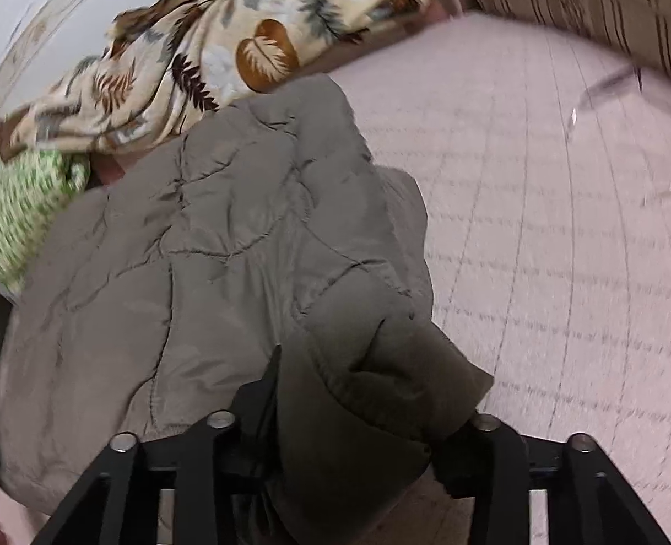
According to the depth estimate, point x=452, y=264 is 7.9 in from the camera.
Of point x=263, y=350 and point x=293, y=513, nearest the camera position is point x=293, y=513.
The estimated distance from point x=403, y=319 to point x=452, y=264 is 5.2 in.
